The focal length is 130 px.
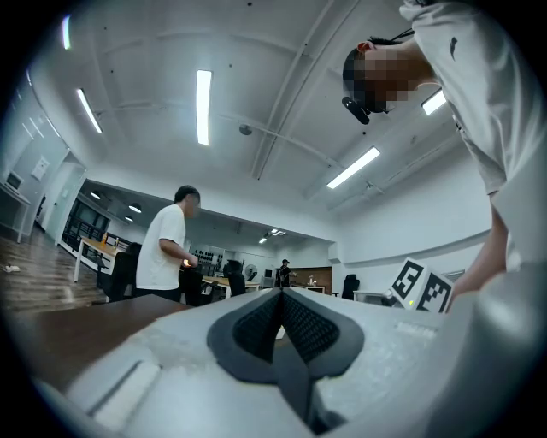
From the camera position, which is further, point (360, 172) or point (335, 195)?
point (335, 195)

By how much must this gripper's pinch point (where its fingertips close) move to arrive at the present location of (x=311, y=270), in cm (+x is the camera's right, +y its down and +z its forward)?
(135.6, 181.8, 460.9)

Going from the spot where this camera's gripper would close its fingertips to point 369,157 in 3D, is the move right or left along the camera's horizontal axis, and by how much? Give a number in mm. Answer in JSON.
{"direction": "right", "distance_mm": 1461}

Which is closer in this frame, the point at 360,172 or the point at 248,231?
the point at 360,172

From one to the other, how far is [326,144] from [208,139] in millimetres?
2136

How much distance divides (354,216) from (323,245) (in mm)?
1622

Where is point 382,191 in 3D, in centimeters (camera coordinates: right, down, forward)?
(244.6, -72.5, 242.8)

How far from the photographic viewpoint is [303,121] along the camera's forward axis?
1875 mm

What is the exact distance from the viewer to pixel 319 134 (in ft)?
6.755

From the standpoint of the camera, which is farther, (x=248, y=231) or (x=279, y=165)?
(x=248, y=231)

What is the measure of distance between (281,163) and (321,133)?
113.2 cm

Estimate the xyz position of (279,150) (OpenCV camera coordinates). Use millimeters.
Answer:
(56, -1473, 2440)

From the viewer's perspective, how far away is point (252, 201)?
3035 mm

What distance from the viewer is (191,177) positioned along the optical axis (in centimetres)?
263.5

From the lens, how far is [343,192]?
3254 mm

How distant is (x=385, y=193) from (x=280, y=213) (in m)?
2.630

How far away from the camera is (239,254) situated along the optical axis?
4.700 meters

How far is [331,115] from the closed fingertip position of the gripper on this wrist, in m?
2.593

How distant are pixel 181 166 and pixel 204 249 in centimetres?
297.4

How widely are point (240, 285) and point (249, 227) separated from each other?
3.763 m

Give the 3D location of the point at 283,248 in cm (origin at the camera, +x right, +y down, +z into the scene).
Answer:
(29.1, 108.1, 525.9)

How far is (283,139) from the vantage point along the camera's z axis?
2.187m

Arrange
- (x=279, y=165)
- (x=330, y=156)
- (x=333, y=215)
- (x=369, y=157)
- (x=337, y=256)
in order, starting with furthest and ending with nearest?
1. (x=333, y=215)
2. (x=337, y=256)
3. (x=279, y=165)
4. (x=330, y=156)
5. (x=369, y=157)

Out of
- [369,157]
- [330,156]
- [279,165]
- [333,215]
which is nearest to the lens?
[369,157]

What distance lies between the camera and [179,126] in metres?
2.007

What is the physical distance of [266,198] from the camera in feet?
10.497

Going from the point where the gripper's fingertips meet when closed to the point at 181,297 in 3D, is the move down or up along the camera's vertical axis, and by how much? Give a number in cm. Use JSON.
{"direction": "down", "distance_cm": 90.1}
